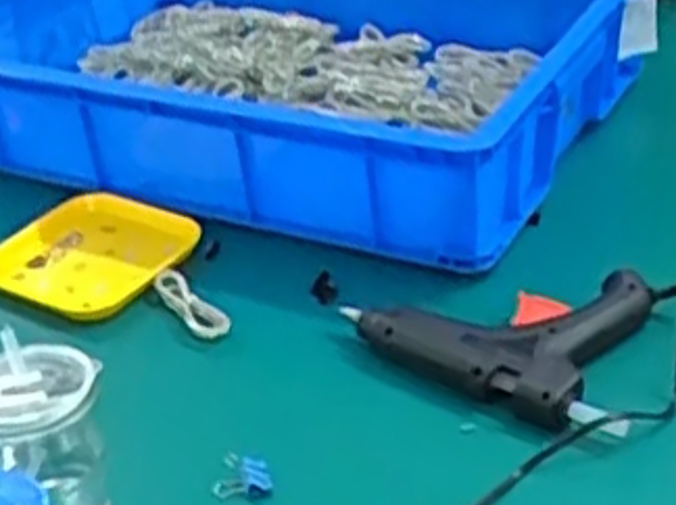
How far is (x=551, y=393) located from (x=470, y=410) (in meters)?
0.049

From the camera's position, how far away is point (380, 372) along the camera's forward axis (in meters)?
0.766

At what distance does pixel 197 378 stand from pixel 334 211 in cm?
15.8

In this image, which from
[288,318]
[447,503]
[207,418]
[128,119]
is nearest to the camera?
[447,503]

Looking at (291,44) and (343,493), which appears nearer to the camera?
(343,493)

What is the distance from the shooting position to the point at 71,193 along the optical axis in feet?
3.266

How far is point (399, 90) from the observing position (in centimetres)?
98.2

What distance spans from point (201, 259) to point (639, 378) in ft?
1.099

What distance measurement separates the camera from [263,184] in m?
0.888

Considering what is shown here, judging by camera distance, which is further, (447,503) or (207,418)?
(207,418)

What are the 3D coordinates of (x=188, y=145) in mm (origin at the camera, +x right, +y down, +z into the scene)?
(-111, -80, 915)

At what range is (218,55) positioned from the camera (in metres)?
1.089

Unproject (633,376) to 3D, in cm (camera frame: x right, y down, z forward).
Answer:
(17.3, 7.3, 72.2)

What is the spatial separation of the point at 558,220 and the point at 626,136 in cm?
9.7

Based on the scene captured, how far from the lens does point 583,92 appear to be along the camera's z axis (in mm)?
859

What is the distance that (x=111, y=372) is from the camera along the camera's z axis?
2.667 feet

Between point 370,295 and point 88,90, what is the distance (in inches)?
11.39

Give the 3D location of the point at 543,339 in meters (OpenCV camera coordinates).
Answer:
(0.123, 0.052, 0.735)

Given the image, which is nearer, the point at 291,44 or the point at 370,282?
the point at 370,282

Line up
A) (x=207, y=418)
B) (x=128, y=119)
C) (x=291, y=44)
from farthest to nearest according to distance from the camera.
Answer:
1. (x=291, y=44)
2. (x=128, y=119)
3. (x=207, y=418)

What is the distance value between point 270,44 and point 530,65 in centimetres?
24.8

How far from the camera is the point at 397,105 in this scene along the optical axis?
975 mm

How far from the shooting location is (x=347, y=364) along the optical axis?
30.76 inches
